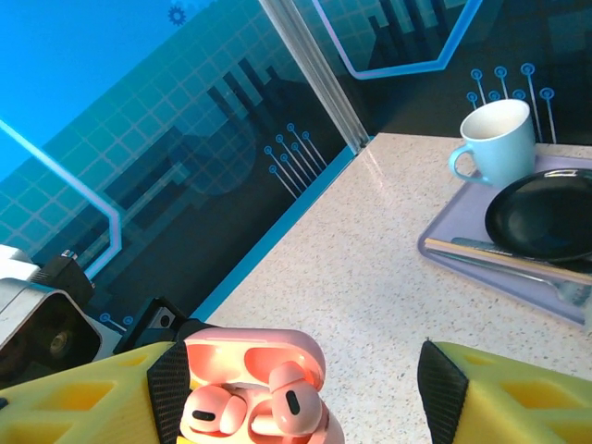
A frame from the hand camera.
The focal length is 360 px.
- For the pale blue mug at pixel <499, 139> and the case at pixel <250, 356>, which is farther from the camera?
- The pale blue mug.
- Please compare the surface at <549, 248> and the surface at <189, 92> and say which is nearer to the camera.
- The surface at <549, 248>.
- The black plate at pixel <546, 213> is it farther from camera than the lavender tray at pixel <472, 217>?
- No.
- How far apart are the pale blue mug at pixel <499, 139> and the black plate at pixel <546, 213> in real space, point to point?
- Approximately 0.108 meters.
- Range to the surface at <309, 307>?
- Approximately 0.585 meters.
